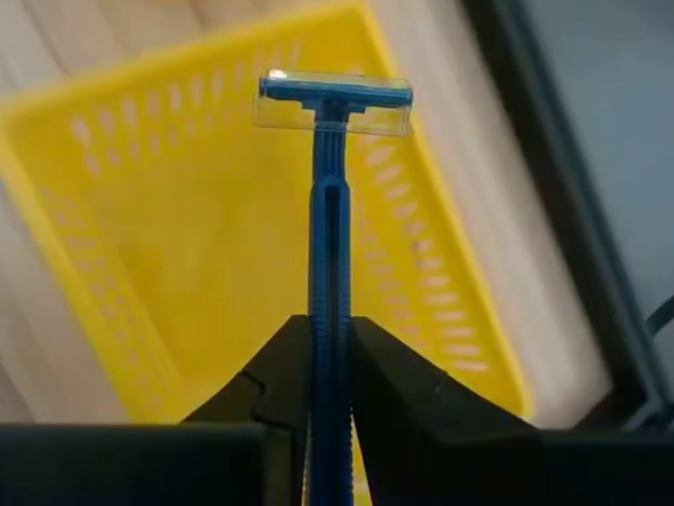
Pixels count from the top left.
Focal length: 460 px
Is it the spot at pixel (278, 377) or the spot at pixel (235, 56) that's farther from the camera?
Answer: I'd go with the spot at pixel (235, 56).
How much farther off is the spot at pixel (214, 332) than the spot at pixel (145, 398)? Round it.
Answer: 5 centimeters behind.
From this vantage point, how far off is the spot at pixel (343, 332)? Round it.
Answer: It's about 10 centimeters away.
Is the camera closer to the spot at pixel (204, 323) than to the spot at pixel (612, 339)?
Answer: yes
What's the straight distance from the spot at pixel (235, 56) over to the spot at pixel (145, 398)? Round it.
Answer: 10 centimeters
